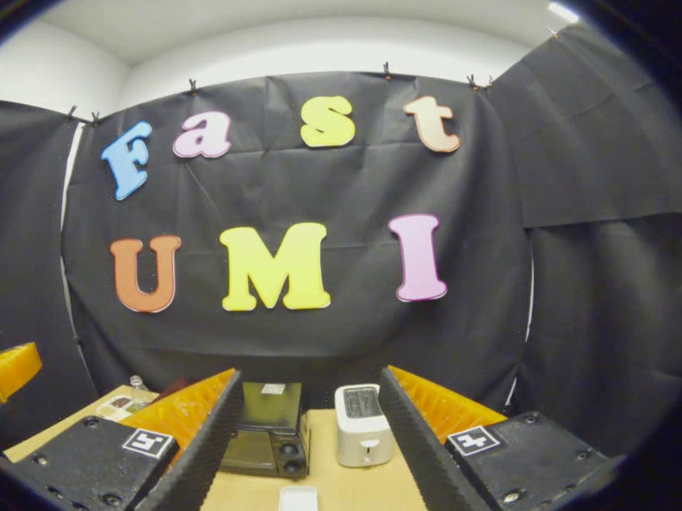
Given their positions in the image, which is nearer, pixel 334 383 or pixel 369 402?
pixel 369 402

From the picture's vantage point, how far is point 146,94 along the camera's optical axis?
86.2 centimetres

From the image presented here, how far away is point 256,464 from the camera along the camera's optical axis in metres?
0.370

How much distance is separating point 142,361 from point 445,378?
105.1cm

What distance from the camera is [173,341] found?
0.752m

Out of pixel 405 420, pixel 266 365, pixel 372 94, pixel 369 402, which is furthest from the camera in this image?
pixel 372 94

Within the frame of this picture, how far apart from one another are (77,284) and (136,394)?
1.811 feet

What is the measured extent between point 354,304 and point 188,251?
57.3 cm

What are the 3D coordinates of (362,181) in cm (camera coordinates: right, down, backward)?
(7.5, -27.7, -87.9)

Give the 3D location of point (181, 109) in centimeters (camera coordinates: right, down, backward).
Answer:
(-61.7, -69.4, -83.7)

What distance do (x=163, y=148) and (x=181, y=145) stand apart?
7.8cm

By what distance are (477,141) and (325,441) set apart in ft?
3.995

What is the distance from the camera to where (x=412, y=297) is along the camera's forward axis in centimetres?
83.0

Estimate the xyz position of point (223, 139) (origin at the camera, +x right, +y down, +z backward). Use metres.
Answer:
(-0.406, -0.482, -0.850)

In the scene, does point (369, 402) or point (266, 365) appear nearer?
point (369, 402)

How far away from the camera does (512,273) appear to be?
2.781ft

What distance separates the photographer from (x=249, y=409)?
445 mm

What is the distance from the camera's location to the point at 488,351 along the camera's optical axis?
2.708 ft

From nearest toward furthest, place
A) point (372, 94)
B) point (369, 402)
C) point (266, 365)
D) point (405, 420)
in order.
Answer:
point (405, 420) < point (369, 402) < point (266, 365) < point (372, 94)

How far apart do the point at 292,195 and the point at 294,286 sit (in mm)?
331

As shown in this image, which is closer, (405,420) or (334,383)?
(405,420)

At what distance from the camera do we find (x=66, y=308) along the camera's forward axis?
0.574m

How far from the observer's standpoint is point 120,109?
2.715 feet
